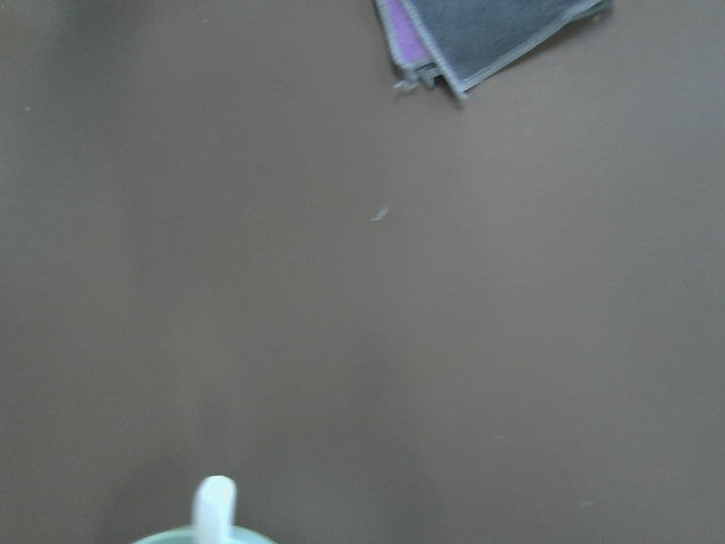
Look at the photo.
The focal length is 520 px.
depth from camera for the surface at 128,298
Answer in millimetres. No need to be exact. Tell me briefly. 339 mm, roughly.
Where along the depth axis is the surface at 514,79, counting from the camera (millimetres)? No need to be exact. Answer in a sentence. It's 310 mm away.
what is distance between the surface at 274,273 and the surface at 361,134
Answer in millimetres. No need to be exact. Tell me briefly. About 102 mm, straight-line.
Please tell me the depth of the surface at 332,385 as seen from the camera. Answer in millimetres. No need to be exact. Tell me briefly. 310 mm from the camera.
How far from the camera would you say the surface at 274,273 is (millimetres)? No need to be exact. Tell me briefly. Depth: 324 mm.
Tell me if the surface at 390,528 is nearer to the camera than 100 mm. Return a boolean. false
